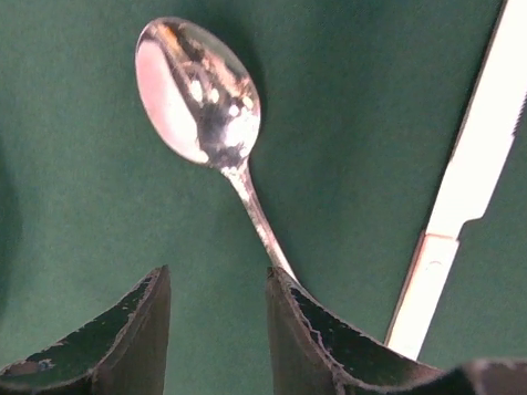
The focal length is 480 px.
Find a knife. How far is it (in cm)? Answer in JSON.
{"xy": [516, 47], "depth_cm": 14.7}
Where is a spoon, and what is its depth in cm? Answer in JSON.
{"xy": [199, 99], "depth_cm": 13.7}
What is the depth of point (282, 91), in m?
0.158
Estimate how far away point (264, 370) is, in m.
0.203
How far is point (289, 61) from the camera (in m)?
0.155
